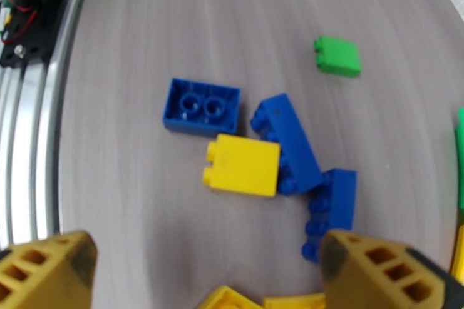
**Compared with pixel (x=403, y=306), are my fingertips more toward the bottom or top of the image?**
The fingertips are closer to the top edge than pixel (x=403, y=306).

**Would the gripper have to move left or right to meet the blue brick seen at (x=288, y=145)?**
Right, that's it.

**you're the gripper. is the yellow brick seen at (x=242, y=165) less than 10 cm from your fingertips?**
yes

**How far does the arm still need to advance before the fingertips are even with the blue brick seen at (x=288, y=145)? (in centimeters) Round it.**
7 cm more.

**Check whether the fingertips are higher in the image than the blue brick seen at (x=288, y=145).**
No.

